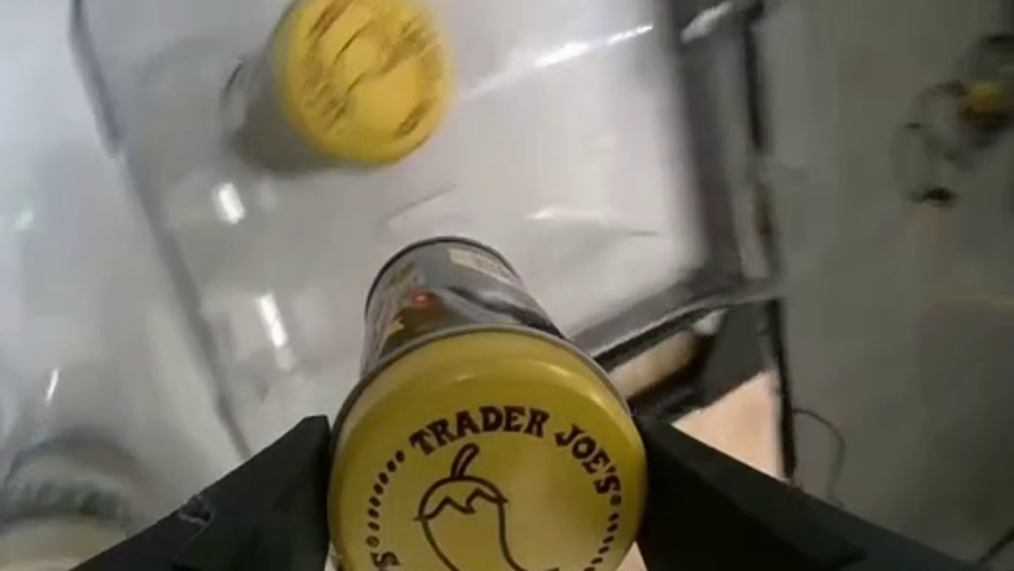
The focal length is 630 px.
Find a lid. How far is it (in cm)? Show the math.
Pixel: (488, 488)
Edges: (331, 481), (643, 481)
Size in pixels = 643 − 331 = 312 px
Physical size ≈ 4.4 cm
Depth = focal length × physical size / size in pixels = 630 × 4.4 / 312 = 8.9 cm
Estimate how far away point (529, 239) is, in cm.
33.6
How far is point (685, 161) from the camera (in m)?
0.37
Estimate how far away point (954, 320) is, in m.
2.21
